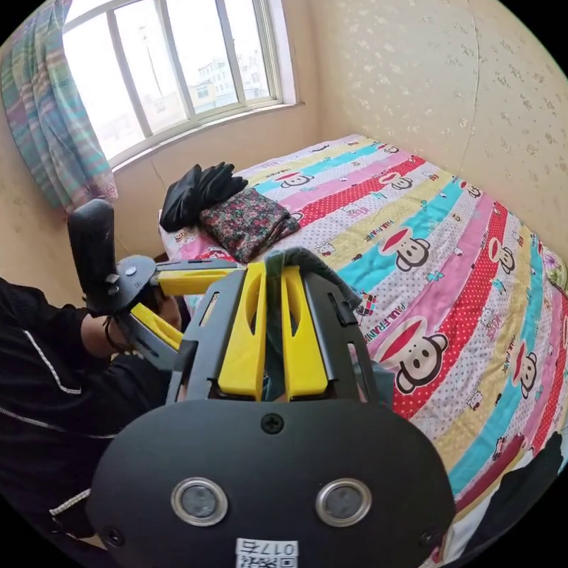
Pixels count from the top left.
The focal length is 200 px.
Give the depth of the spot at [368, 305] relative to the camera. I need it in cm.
about 51.3 cm
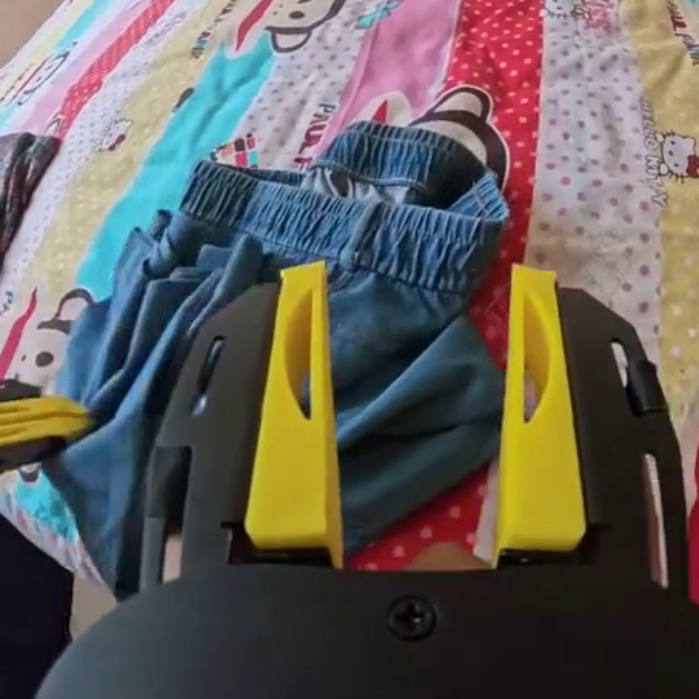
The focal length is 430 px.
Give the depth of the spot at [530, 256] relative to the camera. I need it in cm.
about 28.8 cm
